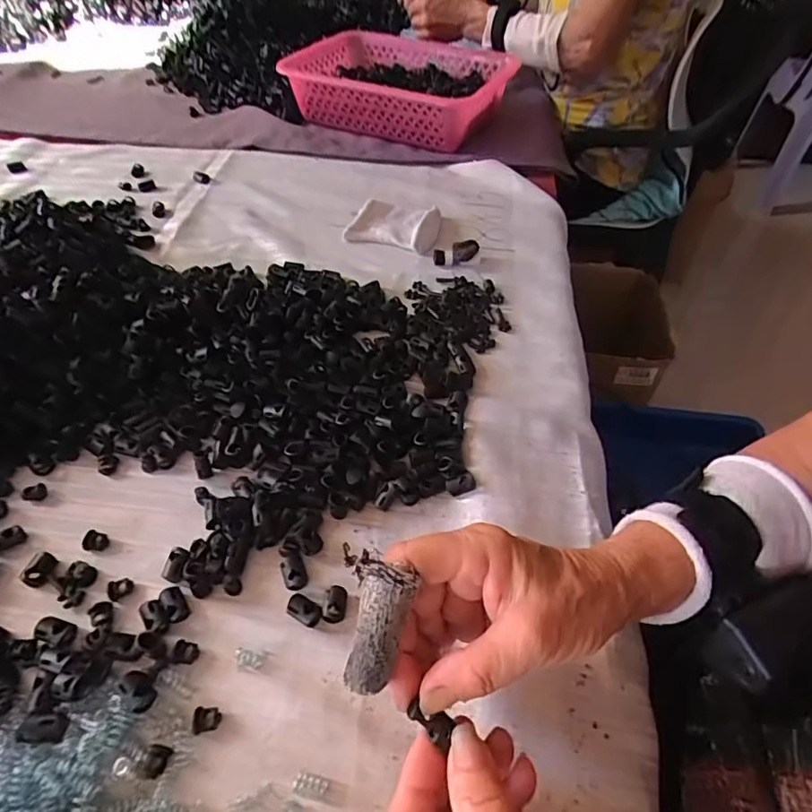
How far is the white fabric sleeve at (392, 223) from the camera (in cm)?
55.3
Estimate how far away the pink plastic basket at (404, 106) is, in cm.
67.9
